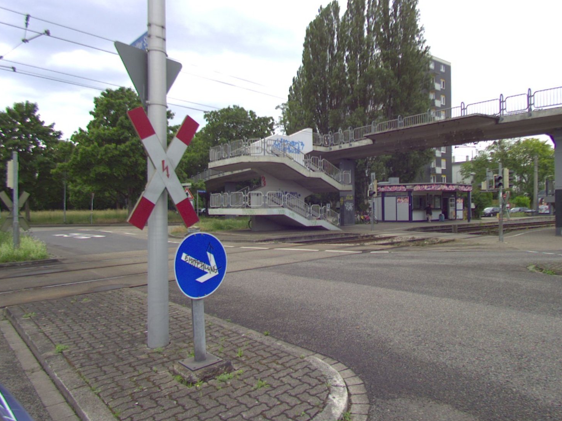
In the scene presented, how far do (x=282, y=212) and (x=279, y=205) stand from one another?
1.01 meters

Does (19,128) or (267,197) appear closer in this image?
(267,197)

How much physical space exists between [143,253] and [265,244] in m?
4.41

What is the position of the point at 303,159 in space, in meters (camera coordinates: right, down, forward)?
(1.60, -3.43, 26.32)

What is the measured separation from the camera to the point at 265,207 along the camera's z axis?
69.1 feet

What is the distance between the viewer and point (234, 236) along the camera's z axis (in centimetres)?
1830

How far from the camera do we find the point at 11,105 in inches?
1519

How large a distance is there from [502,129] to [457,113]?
9.87ft

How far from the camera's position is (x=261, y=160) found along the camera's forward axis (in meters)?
22.8

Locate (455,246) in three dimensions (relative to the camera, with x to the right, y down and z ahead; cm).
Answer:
(602, 120, 1292)

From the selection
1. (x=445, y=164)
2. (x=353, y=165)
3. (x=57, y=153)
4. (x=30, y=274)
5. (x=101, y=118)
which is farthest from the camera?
(x=445, y=164)

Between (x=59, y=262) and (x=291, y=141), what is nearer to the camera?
(x=59, y=262)

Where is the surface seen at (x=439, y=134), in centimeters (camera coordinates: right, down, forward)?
(948, -442, 2228)

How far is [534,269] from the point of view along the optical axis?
7404 millimetres

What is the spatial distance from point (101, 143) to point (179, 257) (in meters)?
30.5

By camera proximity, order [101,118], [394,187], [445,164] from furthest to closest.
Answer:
[445,164] → [101,118] → [394,187]

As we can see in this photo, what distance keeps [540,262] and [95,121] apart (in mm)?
38798

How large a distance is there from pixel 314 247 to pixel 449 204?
25893 mm

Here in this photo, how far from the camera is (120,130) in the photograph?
36672 millimetres

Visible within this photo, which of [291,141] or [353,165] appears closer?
[291,141]

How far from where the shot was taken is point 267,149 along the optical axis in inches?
963

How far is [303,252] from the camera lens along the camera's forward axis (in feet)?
39.5

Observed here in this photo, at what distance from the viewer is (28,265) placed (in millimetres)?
9448
